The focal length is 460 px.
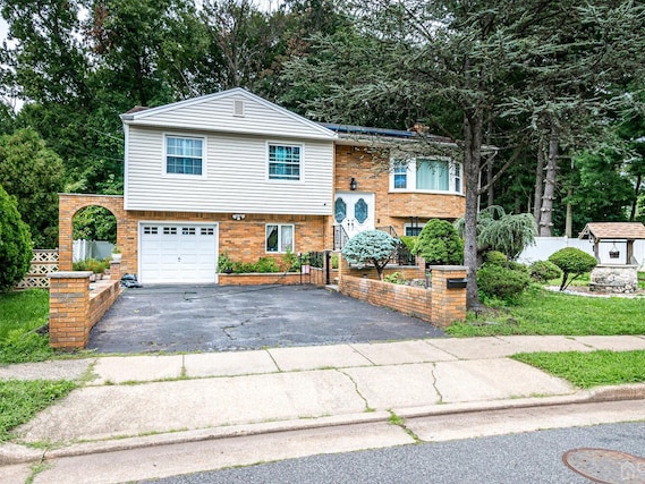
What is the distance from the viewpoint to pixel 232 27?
27.8 m

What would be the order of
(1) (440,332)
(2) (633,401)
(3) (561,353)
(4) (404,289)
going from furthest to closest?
(4) (404,289)
(1) (440,332)
(3) (561,353)
(2) (633,401)

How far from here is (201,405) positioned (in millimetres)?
4462

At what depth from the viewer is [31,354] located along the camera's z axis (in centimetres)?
583

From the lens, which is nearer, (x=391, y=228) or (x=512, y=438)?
(x=512, y=438)

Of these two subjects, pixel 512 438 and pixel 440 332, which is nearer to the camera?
pixel 512 438

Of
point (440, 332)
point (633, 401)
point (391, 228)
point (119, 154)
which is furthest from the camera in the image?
point (119, 154)

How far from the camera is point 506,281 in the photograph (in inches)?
390

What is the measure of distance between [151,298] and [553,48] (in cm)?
1030

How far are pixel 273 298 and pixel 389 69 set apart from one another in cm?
625

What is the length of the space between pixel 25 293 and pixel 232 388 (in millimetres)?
10014

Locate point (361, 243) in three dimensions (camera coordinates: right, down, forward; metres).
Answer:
(1.05, 0.03, 12.59)

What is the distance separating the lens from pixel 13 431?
149 inches

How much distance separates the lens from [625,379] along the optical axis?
5.25 meters

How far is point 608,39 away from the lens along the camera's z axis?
7.78 m

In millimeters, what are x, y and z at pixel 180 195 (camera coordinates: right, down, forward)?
(-4829, -1585, 15826)

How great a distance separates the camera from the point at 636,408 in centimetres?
473

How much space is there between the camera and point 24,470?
334cm

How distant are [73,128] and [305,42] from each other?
14.0m

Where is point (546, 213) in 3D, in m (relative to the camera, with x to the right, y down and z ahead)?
(10.58, -1.34, 21.86)

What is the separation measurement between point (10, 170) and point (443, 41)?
16.3 meters

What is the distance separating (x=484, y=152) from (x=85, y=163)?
2145cm
